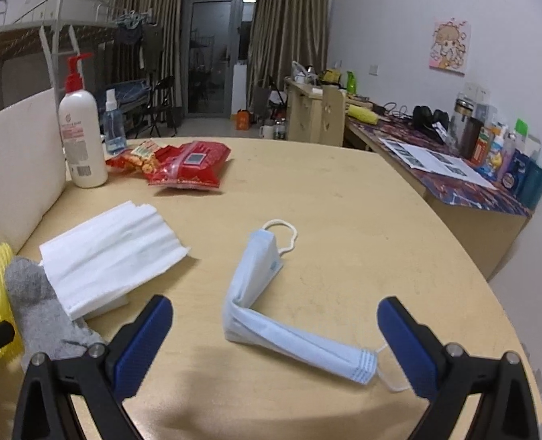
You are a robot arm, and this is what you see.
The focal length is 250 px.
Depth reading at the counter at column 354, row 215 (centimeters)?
The camera is 29.2 cm from the counter at column 354, row 215.
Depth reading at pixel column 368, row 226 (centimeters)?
The camera is 27.5 cm from pixel column 368, row 226.
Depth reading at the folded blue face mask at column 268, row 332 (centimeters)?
The camera is 11.6 cm from the folded blue face mask at column 268, row 332.
